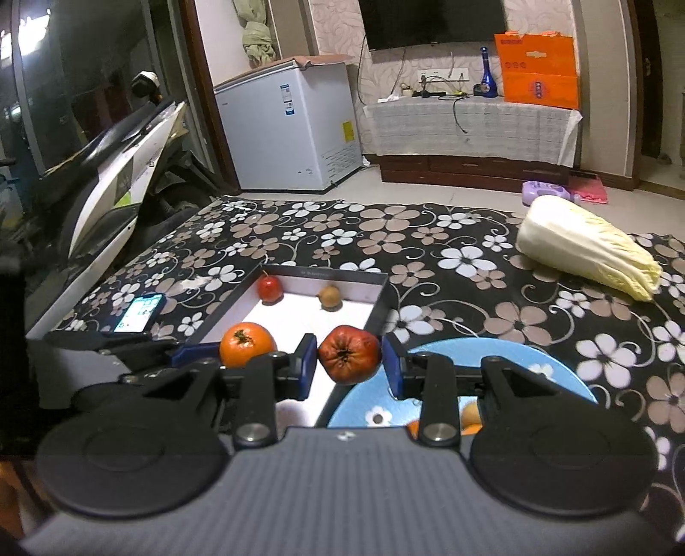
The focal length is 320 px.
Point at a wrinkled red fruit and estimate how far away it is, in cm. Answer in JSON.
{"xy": [349, 353], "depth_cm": 13.2}
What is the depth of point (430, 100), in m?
1.586
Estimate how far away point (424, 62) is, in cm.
174.3
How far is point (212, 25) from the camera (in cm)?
173.9
